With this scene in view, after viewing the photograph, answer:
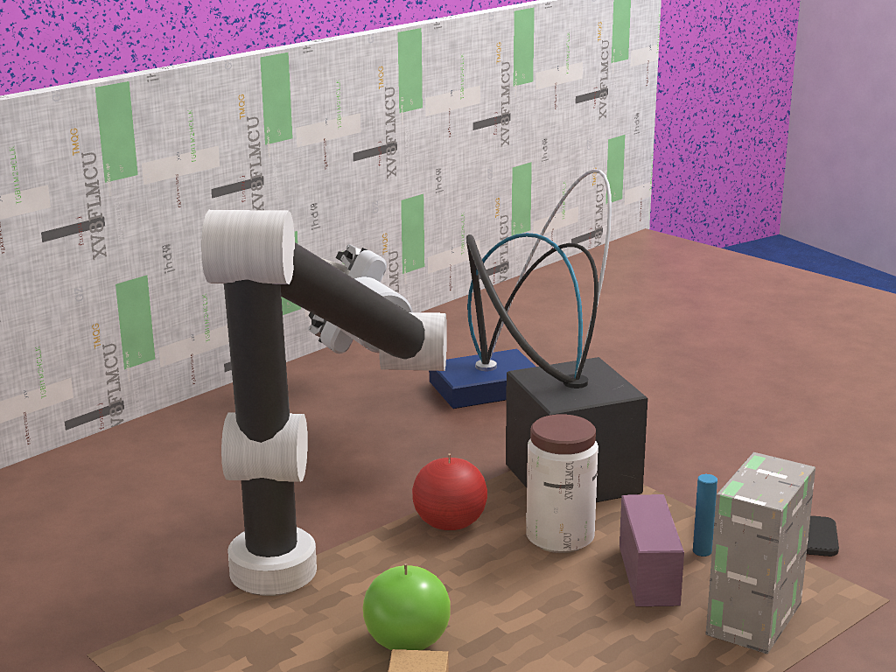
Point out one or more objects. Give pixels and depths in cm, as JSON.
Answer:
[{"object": "jar", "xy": [562, 483], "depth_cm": 138.0}, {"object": "cylinder", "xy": [704, 514], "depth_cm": 139.1}]

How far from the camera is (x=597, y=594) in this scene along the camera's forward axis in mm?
1346

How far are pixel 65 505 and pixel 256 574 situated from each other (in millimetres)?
301

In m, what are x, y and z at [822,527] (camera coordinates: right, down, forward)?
(0.391, 0.199, 1.446)

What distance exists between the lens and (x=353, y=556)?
141.3cm

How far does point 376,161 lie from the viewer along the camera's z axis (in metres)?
1.902

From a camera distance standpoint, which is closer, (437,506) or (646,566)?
(646,566)

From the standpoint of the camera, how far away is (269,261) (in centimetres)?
120.5

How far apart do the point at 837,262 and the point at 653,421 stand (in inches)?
129.15

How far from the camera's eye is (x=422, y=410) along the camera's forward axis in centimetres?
173.5

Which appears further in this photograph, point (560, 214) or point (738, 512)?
point (560, 214)

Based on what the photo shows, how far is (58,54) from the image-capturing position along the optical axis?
11.318 ft

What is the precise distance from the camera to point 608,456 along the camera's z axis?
1495 mm

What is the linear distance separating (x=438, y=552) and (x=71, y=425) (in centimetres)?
51.1

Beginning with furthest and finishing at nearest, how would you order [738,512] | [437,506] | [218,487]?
[218,487] > [437,506] > [738,512]

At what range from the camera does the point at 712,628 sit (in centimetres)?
127.5

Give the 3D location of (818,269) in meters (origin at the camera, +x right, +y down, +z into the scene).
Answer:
(1.260, -0.225, 4.711)

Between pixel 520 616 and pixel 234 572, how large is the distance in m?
0.281
